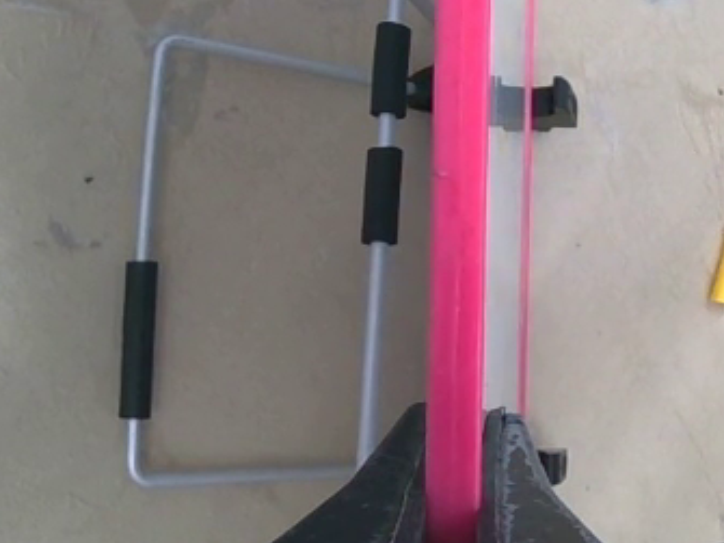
Operator: How much more distant than the surface at (x=182, y=96) is the surface at (x=707, y=483)? Answer in cm. Roughly is fine.
Robot: 10 cm
Operator: How much more distant than the surface at (x=277, y=355) is the surface at (x=599, y=515)? Answer in cm. Roughly is fine.
Robot: 6 cm
Operator: Depth-wise, which is further back, the surface at (x=517, y=515) or the surface at (x=78, y=412)?
Robot: The surface at (x=78, y=412)
Operator: What distance separates the surface at (x=208, y=252) from the camera? Answer in cm. Roughly is fine.
Robot: 34 cm
Operator: Measure the surface at (x=517, y=515) to the surface at (x=277, y=355), straight line. Answer in cm. Roughly is fine.
Robot: 26 cm
Operator: Estimate, in the real 3D scene, the distance from the surface at (x=208, y=252) to the surface at (x=78, y=412). Answer in cm. Roughly is fine.
Robot: 7 cm
